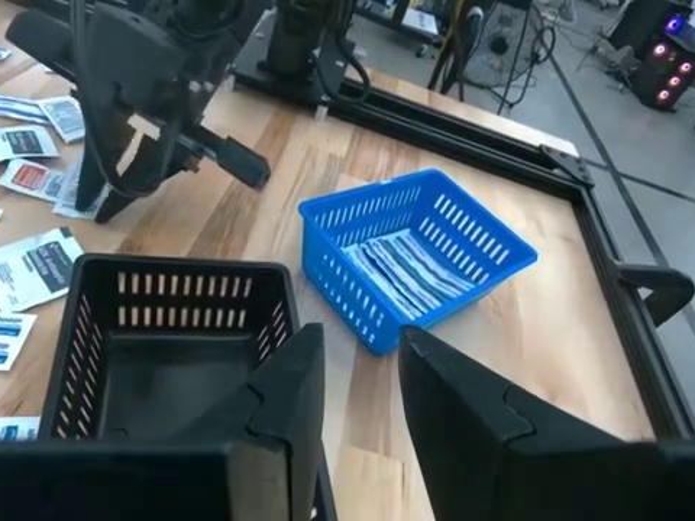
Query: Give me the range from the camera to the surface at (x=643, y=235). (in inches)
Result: 96.2in
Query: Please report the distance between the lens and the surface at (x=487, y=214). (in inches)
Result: 15.0in
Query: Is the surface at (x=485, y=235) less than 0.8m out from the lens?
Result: Yes
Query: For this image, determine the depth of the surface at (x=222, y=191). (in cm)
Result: 38.6cm
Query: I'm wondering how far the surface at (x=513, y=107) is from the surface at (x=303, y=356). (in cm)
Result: 339.3cm
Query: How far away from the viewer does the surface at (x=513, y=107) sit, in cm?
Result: 313.4cm
